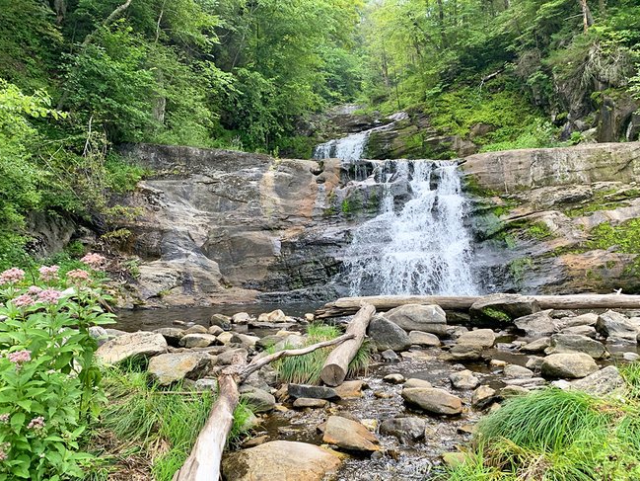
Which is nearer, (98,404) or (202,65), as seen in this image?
(98,404)

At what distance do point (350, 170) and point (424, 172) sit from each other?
2.75m

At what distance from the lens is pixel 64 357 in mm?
2262

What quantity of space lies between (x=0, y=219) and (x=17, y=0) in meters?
7.00

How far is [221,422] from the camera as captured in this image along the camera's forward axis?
10.3 feet

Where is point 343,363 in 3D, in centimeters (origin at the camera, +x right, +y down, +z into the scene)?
(29, 152, 502)

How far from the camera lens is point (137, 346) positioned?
484 centimetres

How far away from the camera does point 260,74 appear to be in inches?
764

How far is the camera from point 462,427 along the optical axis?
358cm

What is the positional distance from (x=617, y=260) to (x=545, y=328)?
15.5 ft

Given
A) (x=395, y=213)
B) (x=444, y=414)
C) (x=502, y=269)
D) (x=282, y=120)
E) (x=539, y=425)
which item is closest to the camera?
(x=539, y=425)

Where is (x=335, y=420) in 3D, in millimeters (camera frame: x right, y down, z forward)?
(141, 1578, 3590)

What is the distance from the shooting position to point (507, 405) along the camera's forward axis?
3.10 m

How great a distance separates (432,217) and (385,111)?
45.0 feet

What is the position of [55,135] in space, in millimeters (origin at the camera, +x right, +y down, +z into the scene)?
(-7824, -3100, 12269)

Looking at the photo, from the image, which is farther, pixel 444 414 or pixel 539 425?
pixel 444 414

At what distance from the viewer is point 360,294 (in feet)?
39.1

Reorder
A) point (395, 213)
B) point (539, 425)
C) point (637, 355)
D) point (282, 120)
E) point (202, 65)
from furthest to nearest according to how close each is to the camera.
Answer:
point (282, 120) → point (202, 65) → point (395, 213) → point (637, 355) → point (539, 425)

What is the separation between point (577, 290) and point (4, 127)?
1302cm

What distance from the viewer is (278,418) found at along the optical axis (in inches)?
158

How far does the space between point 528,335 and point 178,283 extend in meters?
9.12

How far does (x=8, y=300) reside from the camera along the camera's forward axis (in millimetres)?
2356

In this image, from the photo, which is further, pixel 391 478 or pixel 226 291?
pixel 226 291
